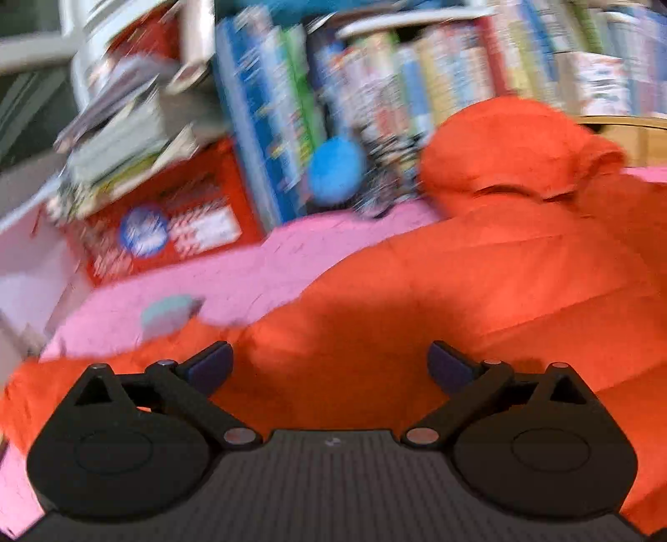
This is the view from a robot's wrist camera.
Operator: quick check: the orange puffy hooded jacket at (547, 264) or the blue ball at (337, 168) closer to cam?
Robot: The orange puffy hooded jacket
Operator: how wide would u say the blue ball at (337, 168) is
No need to be exact. Write numbers in words.
Robot: Sixty-one millimetres
Operator: If you stretched a string from the blue ball at (337, 168) straight to the orange puffy hooded jacket at (547, 264), how long would it be? No need to be exact. Write numbers in words.
Robot: Two hundred forty millimetres
